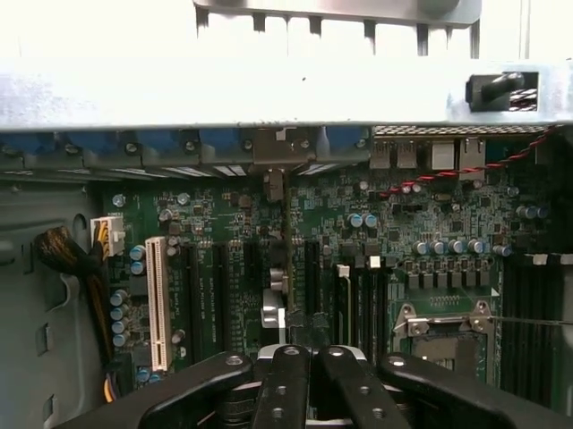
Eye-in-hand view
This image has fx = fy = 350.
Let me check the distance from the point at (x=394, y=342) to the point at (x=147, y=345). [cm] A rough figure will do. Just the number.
17

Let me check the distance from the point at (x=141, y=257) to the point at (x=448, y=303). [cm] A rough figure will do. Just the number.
21

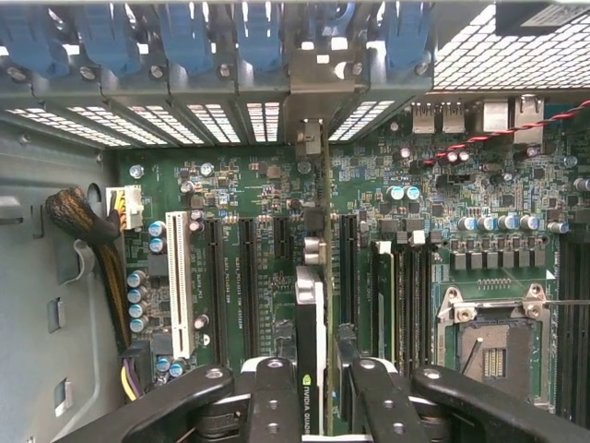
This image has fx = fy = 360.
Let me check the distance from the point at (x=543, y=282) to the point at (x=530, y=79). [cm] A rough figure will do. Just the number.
13

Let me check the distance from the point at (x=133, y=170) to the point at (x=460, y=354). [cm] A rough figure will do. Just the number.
23

